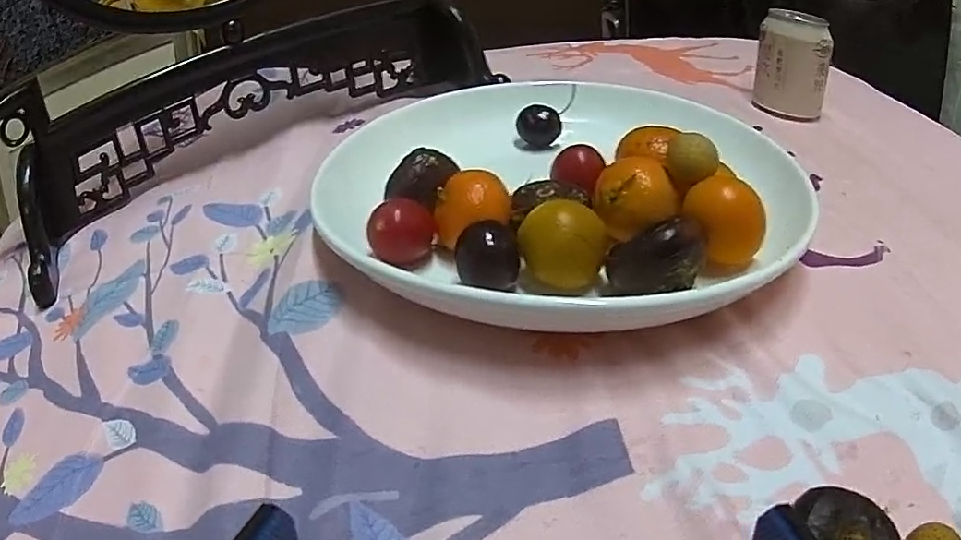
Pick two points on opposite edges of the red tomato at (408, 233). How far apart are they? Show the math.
Real size ≈ 2.9 cm
Endpoints: (367, 222), (433, 240)
Apparent size = sqrt((433 - 367)^2 + (240 - 222)^2) = 68 px
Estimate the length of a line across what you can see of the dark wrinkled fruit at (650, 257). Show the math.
Real size ≈ 3.8 cm
Endpoints: (605, 264), (704, 250)
Apparent size = sqrt((704 - 605)^2 + (264 - 250)^2) = 100 px
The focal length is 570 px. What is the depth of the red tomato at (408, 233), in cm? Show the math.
Depth = focal length * real size / apparent size = 570 * 2.9 / 68 = 24.3 cm
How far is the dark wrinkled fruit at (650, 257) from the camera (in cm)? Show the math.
Depth = focal length * real size / apparent size = 570 * 3.8 / 100 = 21.7 cm
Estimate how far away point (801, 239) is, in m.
0.214
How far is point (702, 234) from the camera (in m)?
0.207
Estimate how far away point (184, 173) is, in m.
0.367
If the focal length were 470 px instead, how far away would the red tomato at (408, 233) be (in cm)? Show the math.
Depth = focal length * real size / apparent size = 470 * 2.9 / 68 = 20.0 cm
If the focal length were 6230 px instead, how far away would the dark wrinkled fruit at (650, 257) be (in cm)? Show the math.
Depth = focal length * real size / apparent size = 6230 * 3.8 / 100 = 236.7 cm
